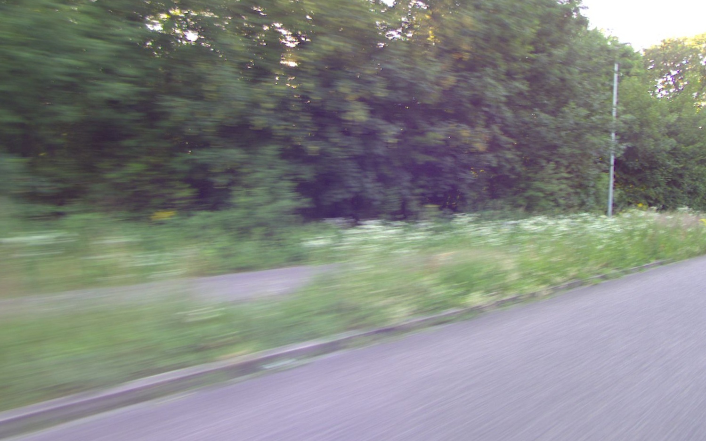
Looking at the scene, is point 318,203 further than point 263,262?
Yes

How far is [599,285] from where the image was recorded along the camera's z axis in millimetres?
8318

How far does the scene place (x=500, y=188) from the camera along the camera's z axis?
18.4 metres

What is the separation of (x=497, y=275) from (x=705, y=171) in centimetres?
3300

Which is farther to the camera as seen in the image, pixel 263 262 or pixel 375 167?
pixel 375 167

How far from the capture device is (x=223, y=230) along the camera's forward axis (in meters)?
10.5

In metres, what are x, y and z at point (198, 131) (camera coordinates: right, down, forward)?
(-3.94, -2.19, 11.88)

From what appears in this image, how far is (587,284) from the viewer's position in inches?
332

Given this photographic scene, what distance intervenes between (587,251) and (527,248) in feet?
9.85

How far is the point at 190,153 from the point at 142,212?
2.19 metres

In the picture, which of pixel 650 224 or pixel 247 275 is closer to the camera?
pixel 247 275

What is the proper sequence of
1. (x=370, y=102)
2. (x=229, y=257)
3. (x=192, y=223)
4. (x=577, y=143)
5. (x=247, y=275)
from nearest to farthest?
1. (x=247, y=275)
2. (x=229, y=257)
3. (x=192, y=223)
4. (x=370, y=102)
5. (x=577, y=143)

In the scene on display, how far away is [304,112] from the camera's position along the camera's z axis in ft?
42.5

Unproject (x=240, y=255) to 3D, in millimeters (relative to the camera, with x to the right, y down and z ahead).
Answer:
(-2282, 687, 9590)

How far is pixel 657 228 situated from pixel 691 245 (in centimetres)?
169

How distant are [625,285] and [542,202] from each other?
32.7ft

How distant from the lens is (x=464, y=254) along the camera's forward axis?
7237mm

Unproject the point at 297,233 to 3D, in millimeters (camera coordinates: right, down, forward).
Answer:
(-1316, 281, 11040)

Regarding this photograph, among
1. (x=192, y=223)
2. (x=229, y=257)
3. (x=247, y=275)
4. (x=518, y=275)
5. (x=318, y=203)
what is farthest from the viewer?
(x=318, y=203)

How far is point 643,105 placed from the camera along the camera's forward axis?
89.0 ft

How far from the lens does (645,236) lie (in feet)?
38.2

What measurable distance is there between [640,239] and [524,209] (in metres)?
5.82

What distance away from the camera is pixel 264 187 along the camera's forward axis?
11259mm
